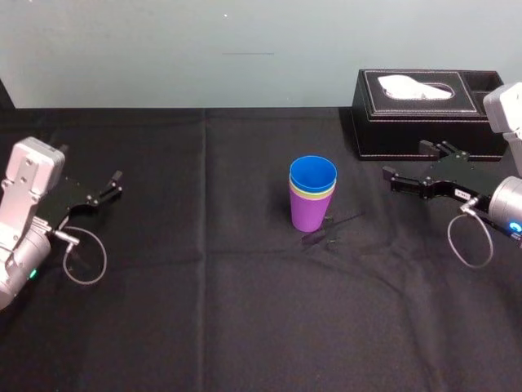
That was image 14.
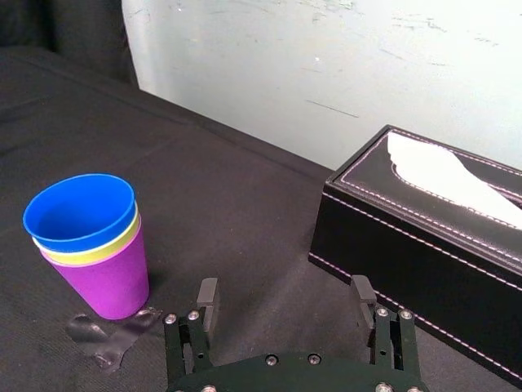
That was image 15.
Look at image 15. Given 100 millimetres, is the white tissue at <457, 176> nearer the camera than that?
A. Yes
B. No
B
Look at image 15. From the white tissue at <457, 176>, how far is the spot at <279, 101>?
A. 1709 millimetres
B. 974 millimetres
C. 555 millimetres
C
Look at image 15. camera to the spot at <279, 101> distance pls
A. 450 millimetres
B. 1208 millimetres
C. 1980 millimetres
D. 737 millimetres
D
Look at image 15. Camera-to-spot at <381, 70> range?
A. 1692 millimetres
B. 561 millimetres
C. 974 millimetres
B
